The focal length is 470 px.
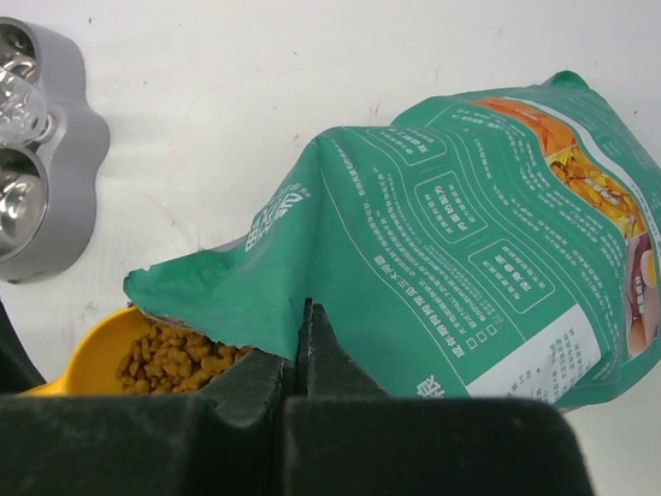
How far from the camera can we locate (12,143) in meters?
0.486

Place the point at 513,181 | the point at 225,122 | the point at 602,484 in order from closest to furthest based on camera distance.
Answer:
the point at 513,181 → the point at 602,484 → the point at 225,122

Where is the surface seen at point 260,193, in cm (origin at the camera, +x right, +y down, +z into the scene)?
(-7.2, -5.6, 48.5)

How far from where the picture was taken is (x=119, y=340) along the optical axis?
0.594ft

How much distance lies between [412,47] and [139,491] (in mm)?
506

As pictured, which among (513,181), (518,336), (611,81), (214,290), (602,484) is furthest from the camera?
(611,81)

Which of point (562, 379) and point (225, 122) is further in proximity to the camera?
point (225, 122)

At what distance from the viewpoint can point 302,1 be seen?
0.512 metres

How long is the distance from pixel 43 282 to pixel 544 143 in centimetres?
52.3

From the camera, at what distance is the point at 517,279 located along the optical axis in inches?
7.18

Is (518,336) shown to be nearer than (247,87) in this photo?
Yes

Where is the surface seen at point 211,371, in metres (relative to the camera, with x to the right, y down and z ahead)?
(-0.044, 0.045, 0.172)

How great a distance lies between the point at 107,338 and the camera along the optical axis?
17.8 centimetres

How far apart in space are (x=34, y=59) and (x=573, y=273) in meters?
0.608

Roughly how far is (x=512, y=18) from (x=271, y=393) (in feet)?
1.609

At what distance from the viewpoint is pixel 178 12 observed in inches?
21.36

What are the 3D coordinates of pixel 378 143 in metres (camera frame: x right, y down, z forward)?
(0.019, -0.042, 0.193)

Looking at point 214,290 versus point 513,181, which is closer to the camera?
point 214,290

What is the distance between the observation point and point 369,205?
177mm

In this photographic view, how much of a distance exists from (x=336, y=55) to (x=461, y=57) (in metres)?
0.126

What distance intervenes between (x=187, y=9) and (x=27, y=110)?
208 mm

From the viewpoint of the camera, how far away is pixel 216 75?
51.8cm

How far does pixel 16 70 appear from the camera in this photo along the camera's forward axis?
0.555m
